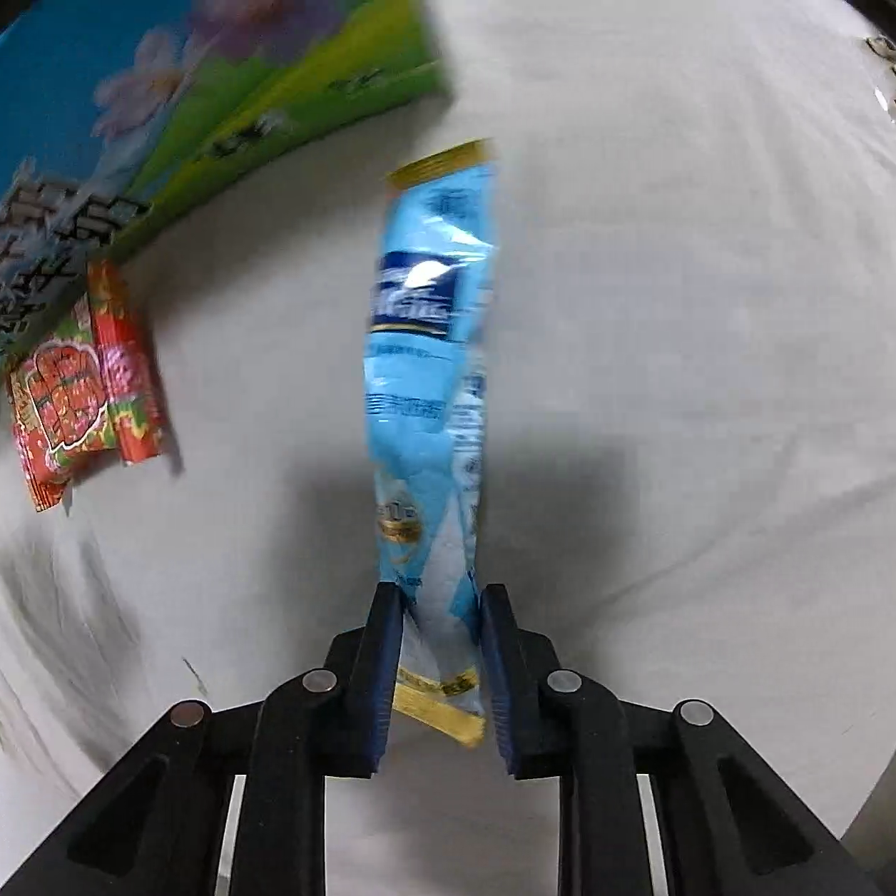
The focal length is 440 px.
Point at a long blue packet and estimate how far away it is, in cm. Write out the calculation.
Position in the image: (424, 374)
Endpoints: (369, 441), (482, 443)
Size in pixels = √((482 - 369)² + (443 - 441)²) = 113 px
True size ≈ 2.8 cm
Depth = focal length · true size / size in pixels = 440 · 2.8 / 113 = 10.9 cm
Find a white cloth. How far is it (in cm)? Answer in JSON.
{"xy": [725, 500], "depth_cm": 12.2}
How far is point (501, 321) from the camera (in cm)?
12.5
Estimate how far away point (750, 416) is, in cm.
11.5
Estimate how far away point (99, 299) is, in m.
0.129
